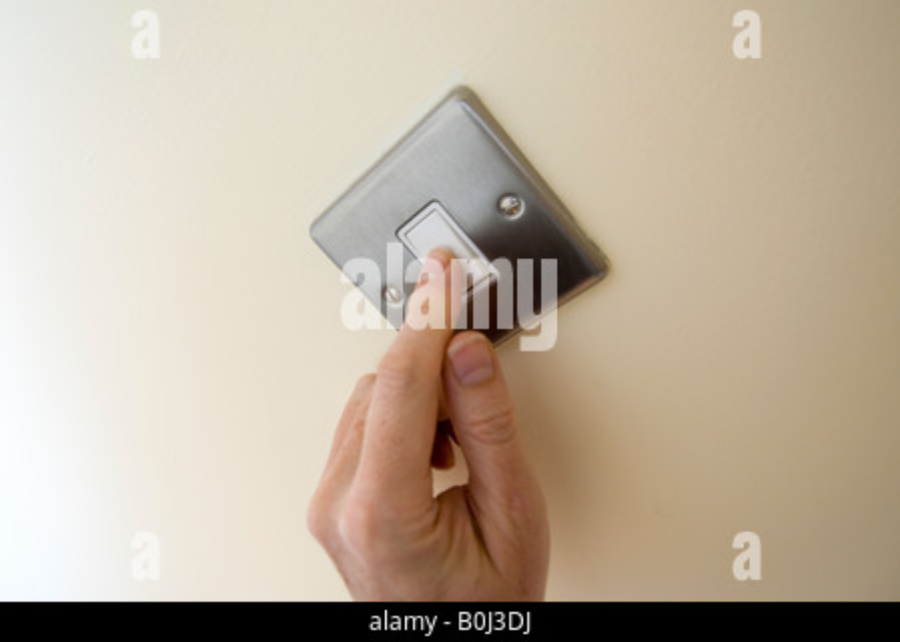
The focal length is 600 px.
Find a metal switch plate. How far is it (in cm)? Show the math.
Position in the image: (460, 217)
Edges: (345, 193), (602, 253)
Apparent size = sqrt((602 - 345)**2 + (253 - 193)**2) = 264 px
Physical size ~ 10.1 cm
Distance = focal length * physical size / apparent size = 600 * 10.1 / 264 = 23.0 cm
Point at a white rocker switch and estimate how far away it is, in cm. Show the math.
Position in the image: (445, 237)
Edges: (409, 219), (490, 277)
Apparent size = sqrt((490 - 409)**2 + (277 - 219)**2) = 100 px
Physical size ~ 3.9 cm
Distance = focal length * physical size / apparent size = 600 * 3.9 / 100 = 23.4 cm
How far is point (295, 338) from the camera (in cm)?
27.8
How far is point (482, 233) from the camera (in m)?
0.231
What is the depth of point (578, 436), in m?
0.268
